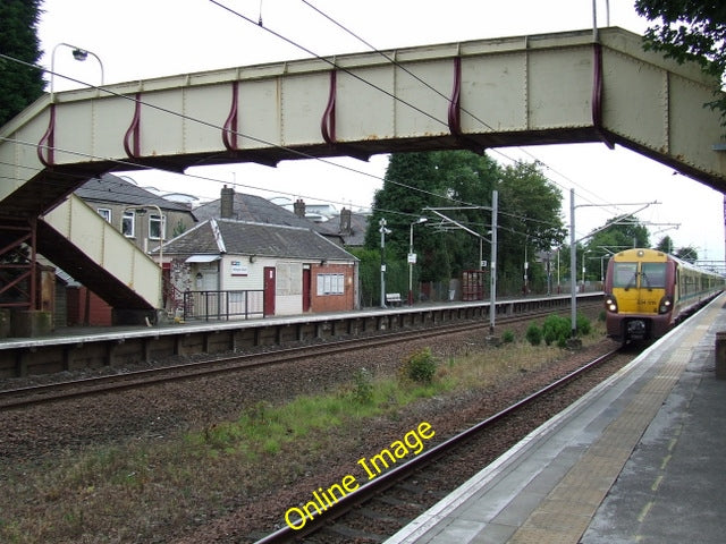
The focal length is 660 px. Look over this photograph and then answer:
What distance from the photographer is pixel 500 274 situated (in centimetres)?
6334

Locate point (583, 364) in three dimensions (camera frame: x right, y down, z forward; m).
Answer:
(5.89, 2.47, 17.59)

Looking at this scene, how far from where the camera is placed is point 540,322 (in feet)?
115

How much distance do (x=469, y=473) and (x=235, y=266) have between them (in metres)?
23.4

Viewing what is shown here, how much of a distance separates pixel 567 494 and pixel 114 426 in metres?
7.26

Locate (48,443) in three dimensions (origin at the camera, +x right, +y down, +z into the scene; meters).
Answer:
(-4.37, 2.39, 9.14)

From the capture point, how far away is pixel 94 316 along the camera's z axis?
25734 millimetres

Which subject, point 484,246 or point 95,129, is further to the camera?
point 484,246

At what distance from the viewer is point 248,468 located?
7.70 meters

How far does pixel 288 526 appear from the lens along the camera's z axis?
215 inches

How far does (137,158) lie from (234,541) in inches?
442

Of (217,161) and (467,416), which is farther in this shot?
(217,161)

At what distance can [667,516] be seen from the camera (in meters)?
5.13

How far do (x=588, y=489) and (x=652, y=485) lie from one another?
1.94ft

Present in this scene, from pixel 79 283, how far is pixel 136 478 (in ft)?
68.9

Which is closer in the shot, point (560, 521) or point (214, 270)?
point (560, 521)

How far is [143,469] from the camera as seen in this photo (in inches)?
299

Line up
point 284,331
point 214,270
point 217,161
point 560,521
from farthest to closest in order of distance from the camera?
point 214,270
point 284,331
point 217,161
point 560,521

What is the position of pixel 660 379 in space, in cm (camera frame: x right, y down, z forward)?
(545, 196, 1206)

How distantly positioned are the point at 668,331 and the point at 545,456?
1666 centimetres

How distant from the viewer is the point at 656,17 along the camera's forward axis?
819 centimetres

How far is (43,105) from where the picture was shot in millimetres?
16609

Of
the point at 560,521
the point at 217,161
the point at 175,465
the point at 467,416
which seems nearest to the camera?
the point at 560,521
